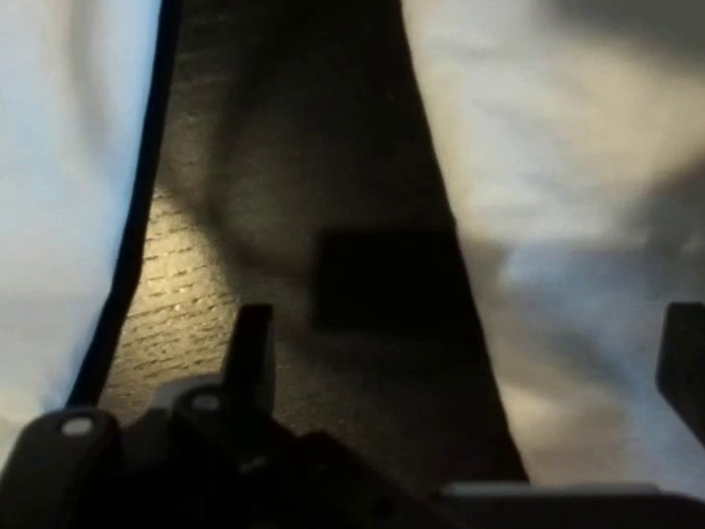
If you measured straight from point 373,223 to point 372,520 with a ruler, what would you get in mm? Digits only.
124
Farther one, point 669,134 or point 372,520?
point 669,134
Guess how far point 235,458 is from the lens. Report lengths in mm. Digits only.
98
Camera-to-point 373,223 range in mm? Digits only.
200
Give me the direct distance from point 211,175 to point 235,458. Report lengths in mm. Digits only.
118
